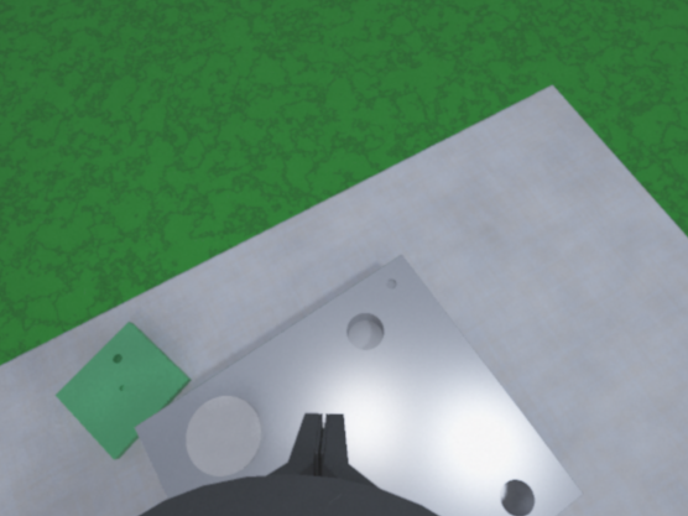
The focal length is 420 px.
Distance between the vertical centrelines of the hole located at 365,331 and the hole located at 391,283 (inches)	1.6
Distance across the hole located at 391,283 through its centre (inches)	0.3
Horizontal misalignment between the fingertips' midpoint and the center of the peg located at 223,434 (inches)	3.1
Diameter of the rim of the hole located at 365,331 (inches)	1.0
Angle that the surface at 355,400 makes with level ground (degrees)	0
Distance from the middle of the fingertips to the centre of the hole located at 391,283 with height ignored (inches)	4.0
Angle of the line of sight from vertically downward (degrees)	21
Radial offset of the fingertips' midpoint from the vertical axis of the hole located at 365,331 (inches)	2.5
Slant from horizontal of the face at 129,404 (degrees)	0
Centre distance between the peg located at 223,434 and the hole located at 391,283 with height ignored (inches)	5.9
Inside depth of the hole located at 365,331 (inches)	1.0
